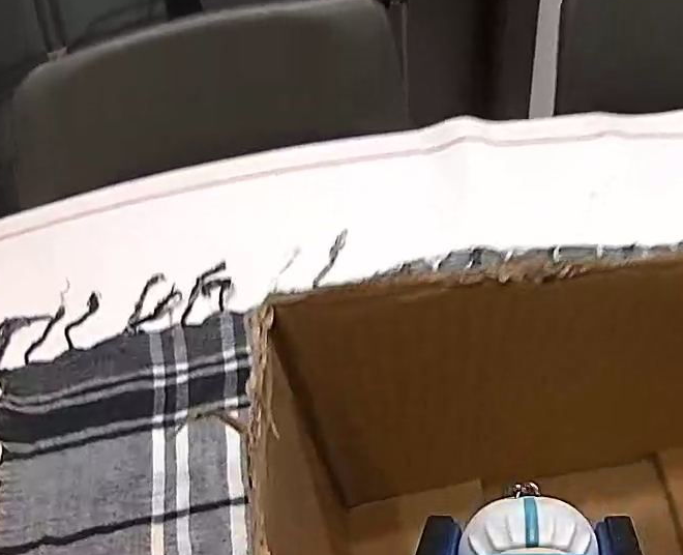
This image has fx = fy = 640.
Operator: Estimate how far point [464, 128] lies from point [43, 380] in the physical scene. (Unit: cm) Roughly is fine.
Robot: 39cm or so.
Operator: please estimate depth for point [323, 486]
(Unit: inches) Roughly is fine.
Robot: Around 10in.
